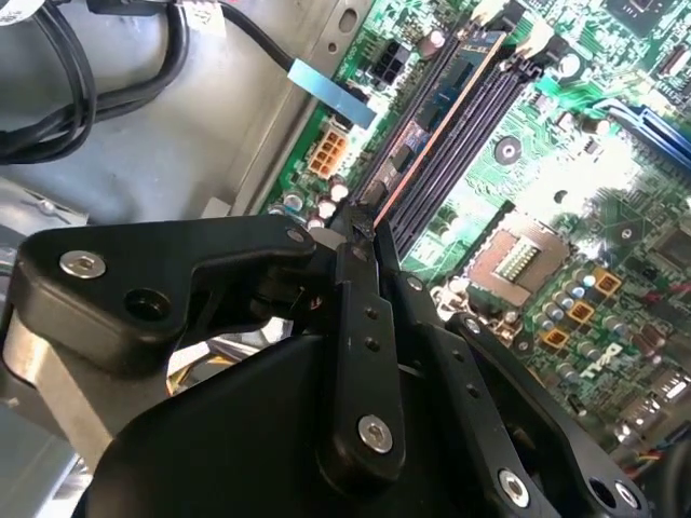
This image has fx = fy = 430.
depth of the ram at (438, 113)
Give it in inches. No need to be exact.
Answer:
It's 6 inches away.
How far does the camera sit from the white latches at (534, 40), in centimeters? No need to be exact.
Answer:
I'd say 15 centimeters.
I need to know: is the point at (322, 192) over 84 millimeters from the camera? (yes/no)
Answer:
Yes
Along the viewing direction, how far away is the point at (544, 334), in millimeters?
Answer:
I'd say 218 millimeters.
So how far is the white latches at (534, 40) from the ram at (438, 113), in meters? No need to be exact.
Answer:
Somewhere around 0.04 meters.
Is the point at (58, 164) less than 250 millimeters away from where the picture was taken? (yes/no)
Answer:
Yes
